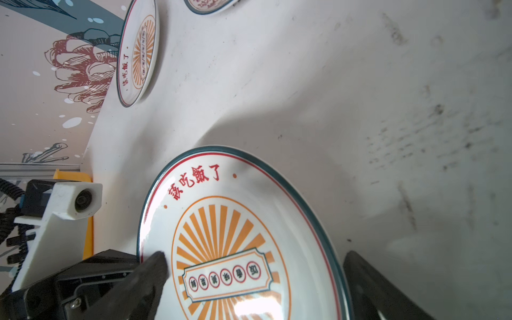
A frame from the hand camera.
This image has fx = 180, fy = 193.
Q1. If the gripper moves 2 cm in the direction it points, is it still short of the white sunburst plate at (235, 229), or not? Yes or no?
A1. yes

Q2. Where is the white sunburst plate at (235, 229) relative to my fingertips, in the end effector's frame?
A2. left: 1.4 cm, down: 2.2 cm, forward: 4.0 cm

